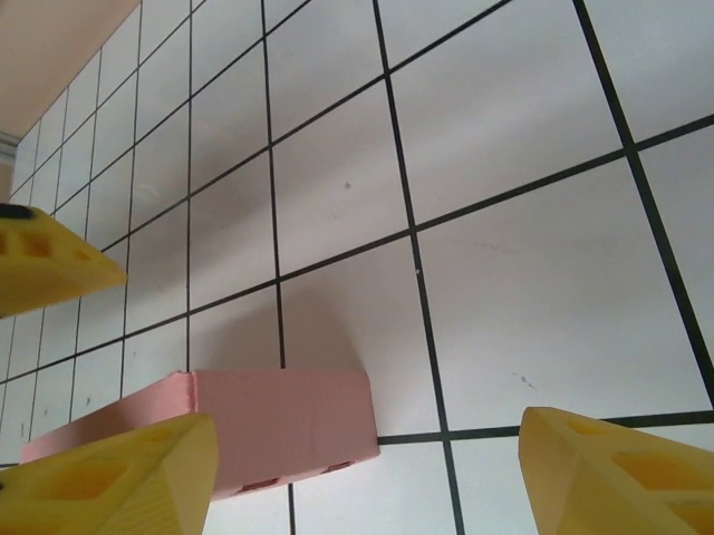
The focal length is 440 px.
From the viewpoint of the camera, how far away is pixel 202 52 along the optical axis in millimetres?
399

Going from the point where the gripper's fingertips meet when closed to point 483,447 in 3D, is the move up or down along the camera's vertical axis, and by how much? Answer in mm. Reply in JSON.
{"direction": "down", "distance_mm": 40}

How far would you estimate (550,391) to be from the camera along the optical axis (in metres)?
0.17

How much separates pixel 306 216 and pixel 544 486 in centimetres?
21.9

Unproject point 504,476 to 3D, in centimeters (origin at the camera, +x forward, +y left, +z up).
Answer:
(17.8, -6.0, -8.3)

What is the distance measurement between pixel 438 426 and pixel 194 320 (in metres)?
0.21

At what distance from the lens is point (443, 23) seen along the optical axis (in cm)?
23.9

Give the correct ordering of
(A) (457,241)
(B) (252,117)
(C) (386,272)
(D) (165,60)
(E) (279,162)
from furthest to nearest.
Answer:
(D) (165,60)
(B) (252,117)
(E) (279,162)
(C) (386,272)
(A) (457,241)

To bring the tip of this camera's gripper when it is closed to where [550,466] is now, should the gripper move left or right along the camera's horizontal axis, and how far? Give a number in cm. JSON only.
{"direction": "right", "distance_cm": 3.3}

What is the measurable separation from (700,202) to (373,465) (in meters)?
0.18

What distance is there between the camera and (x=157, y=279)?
37.3 centimetres

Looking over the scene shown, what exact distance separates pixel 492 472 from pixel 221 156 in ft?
0.96

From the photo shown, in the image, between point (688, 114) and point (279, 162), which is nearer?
point (688, 114)

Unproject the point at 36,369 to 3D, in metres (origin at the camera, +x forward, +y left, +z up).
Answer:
(0.506, 0.372, -0.113)

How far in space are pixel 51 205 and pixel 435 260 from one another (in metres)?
0.57

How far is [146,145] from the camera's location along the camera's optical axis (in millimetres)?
435

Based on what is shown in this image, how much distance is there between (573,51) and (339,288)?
16.0 cm

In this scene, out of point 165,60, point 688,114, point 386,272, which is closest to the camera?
point 688,114

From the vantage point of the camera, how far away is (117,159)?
1.554 ft

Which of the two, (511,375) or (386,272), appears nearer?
(511,375)

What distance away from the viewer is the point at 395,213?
0.23m

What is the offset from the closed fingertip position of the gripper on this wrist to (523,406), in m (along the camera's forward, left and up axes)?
(0.085, -0.066, -0.020)

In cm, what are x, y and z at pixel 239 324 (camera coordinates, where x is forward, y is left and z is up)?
(29.8, 7.9, -3.6)

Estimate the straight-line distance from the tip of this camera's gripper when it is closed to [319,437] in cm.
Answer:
10.2

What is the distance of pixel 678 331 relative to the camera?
0.499 feet

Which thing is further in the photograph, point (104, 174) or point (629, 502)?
point (104, 174)

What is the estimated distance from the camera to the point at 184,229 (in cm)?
36.2
